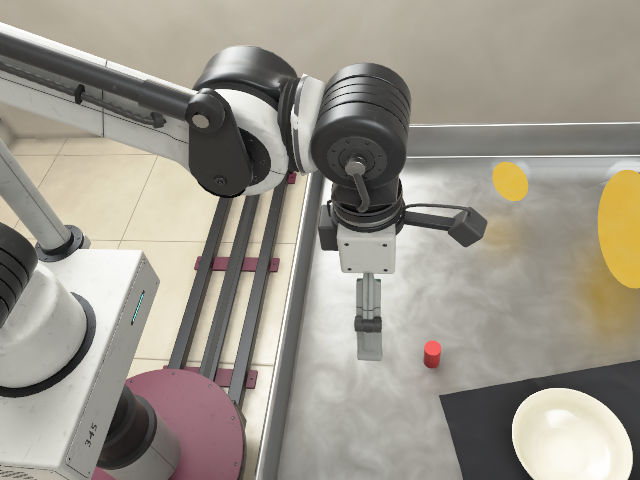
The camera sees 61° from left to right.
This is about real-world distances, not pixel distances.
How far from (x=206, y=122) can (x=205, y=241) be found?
1806mm

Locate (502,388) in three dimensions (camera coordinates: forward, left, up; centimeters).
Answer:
(83.6, -27.9, -22.7)

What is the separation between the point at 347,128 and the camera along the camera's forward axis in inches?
15.30

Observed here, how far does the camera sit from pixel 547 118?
2.236 metres

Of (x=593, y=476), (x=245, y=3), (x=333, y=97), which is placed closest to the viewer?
(x=333, y=97)

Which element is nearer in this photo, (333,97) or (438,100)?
(333,97)

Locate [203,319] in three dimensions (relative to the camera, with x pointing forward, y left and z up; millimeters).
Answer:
(1890, 402, -275)

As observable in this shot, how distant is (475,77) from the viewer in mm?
2125

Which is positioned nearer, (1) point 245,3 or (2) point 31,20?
(1) point 245,3

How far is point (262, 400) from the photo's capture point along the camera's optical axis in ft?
5.512

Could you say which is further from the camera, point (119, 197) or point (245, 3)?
point (119, 197)

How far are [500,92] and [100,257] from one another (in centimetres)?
173.4

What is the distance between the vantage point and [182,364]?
1.756m

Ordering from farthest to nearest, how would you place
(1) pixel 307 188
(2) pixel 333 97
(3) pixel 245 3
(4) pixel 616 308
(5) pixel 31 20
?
(5) pixel 31 20 > (3) pixel 245 3 > (1) pixel 307 188 > (4) pixel 616 308 > (2) pixel 333 97

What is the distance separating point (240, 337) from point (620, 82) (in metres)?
1.695

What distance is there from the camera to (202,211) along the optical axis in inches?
87.35

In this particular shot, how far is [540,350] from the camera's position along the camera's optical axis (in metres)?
0.869

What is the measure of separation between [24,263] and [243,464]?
79.3 centimetres

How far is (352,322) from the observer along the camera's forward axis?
3.082ft

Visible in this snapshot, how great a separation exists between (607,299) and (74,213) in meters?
2.058

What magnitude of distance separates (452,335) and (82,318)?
0.599 meters

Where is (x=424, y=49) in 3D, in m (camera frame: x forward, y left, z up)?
(2.056, -0.393, 0.716)

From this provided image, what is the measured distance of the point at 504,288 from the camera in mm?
948
